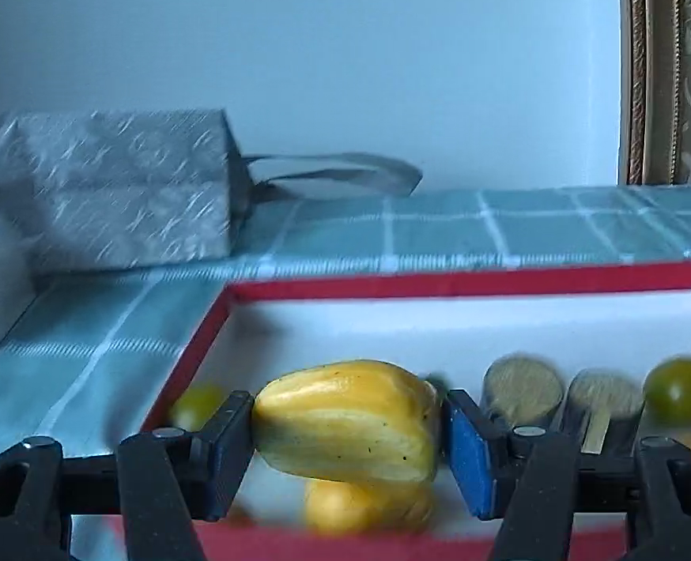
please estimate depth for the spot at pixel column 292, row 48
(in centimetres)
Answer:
68.2 cm
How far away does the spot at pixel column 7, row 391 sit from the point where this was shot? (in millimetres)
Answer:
312 mm
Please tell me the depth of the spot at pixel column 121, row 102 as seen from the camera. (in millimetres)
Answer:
713 mm
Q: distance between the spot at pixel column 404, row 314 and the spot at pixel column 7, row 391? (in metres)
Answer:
0.246 m
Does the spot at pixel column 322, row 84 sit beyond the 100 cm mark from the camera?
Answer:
no
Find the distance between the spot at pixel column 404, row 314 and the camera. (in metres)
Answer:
0.348 m
